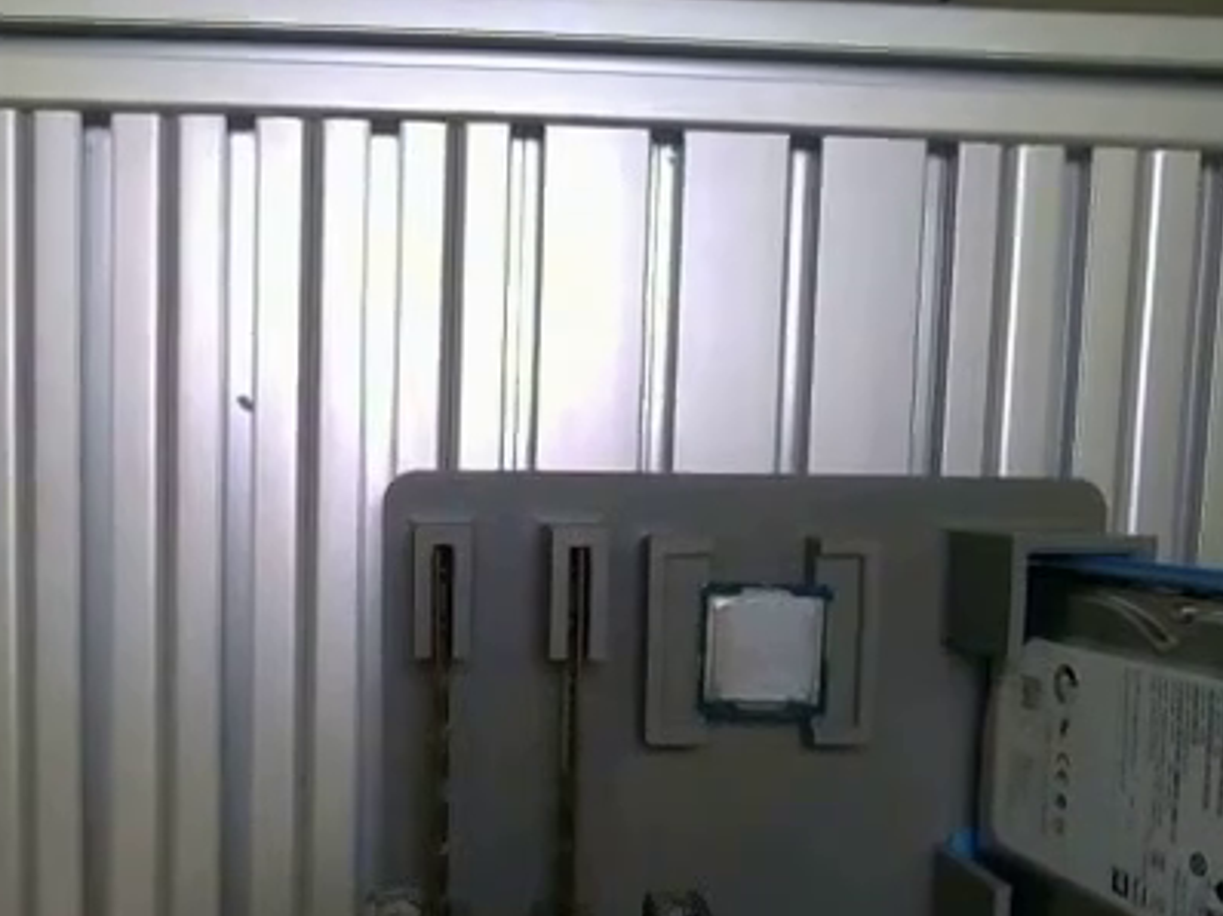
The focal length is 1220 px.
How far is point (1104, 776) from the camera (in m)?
0.28
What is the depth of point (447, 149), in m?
0.34
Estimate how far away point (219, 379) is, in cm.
34.1
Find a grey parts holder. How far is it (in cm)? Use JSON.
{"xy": [809, 825], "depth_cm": 34.8}
